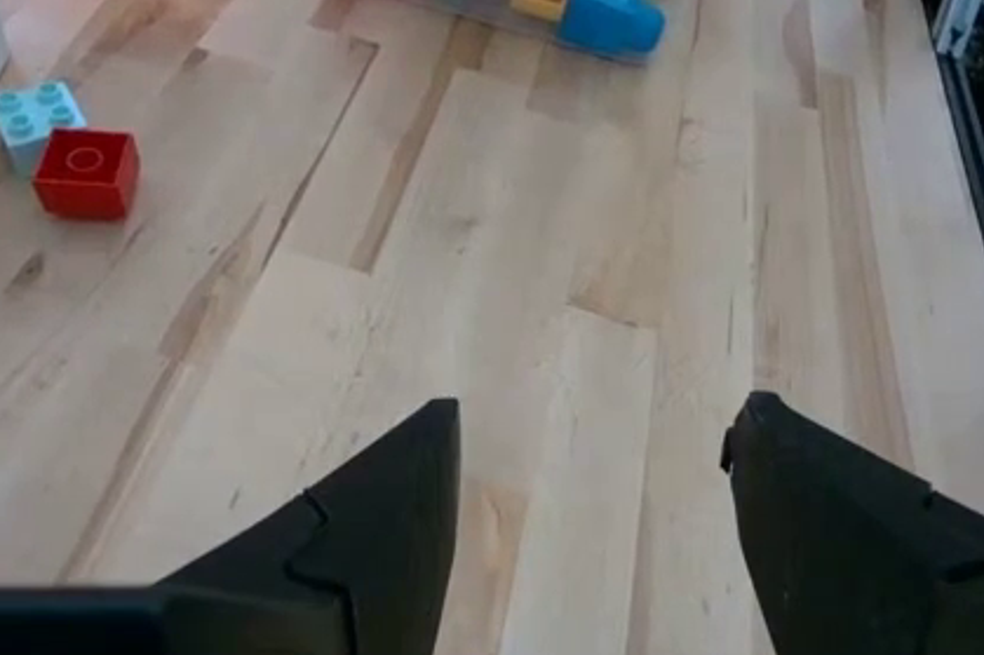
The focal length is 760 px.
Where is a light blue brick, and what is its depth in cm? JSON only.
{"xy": [31, 111], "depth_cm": 32.4}
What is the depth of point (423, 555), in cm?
8.1
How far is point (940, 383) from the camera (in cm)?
36.6
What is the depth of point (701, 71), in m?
0.477
